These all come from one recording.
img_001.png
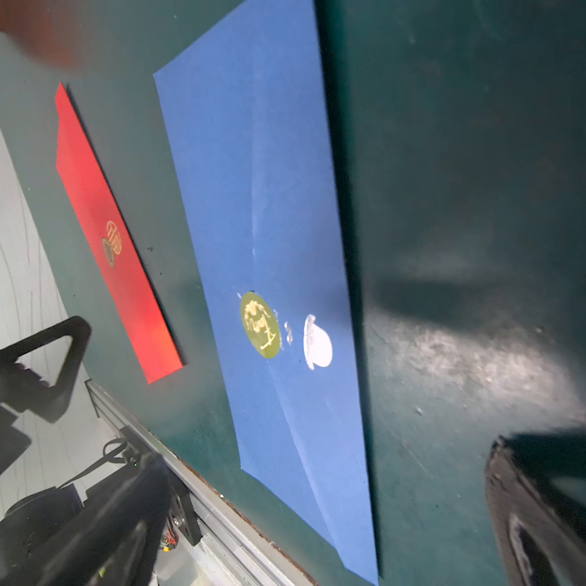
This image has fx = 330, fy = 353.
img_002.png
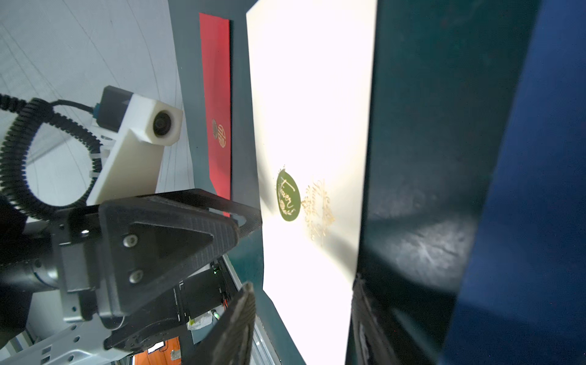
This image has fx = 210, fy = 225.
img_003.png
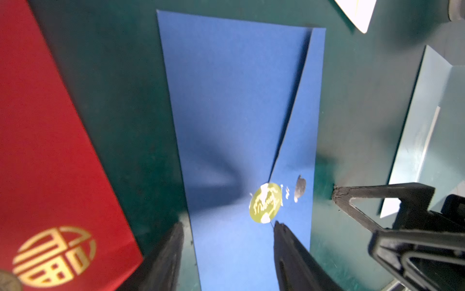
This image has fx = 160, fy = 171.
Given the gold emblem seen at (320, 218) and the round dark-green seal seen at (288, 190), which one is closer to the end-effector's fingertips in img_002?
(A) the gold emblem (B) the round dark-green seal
(A)
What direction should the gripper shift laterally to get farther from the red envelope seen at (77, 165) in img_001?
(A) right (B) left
(A)
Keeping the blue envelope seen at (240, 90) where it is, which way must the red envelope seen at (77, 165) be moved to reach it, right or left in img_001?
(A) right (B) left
(A)
